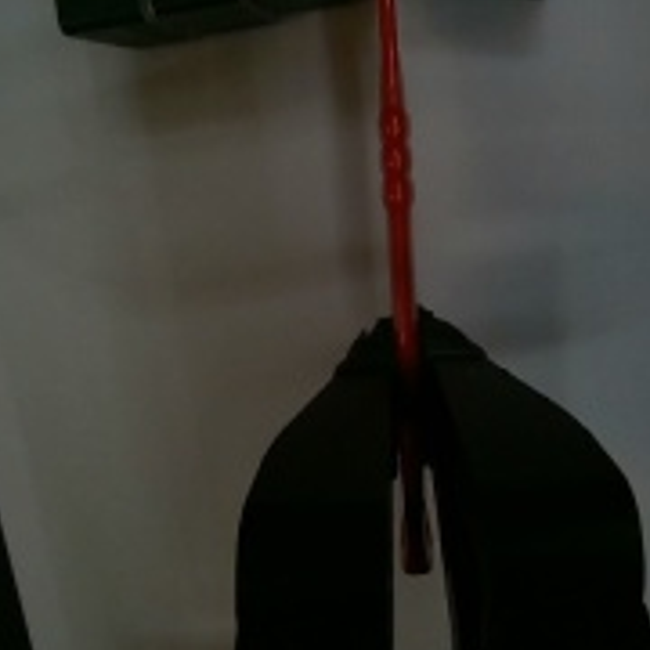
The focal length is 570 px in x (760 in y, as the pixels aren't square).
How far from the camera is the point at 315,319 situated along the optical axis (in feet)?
0.504

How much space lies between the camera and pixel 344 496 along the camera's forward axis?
0.257 feet

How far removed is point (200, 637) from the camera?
18.4 cm

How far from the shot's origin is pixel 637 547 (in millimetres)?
69

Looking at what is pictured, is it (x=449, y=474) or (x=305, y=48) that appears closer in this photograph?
(x=449, y=474)

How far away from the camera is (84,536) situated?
0.183 m

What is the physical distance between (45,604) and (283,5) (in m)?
0.159

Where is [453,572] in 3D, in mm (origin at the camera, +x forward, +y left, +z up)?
(109, -25, -36)

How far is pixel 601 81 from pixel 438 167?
0.042m

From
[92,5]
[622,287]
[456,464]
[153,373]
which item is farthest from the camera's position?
[153,373]

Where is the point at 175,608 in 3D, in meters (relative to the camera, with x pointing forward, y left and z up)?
(0.183, 0.046, -0.065)

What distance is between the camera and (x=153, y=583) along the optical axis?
0.182 metres

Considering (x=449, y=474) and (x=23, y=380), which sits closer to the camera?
(x=449, y=474)

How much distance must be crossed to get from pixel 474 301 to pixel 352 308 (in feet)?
0.106

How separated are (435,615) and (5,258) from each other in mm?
145

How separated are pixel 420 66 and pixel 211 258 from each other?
0.067 meters

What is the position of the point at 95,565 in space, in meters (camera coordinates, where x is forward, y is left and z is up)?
(0.185, 0.071, -0.055)

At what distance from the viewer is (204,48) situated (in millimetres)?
143

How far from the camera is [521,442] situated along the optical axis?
84mm

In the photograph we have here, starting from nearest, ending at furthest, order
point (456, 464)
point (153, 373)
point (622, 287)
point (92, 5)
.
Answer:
point (456, 464) → point (92, 5) → point (622, 287) → point (153, 373)

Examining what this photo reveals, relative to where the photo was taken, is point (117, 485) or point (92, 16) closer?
point (92, 16)

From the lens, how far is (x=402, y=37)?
0.438 ft

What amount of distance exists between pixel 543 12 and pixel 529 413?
0.077 metres
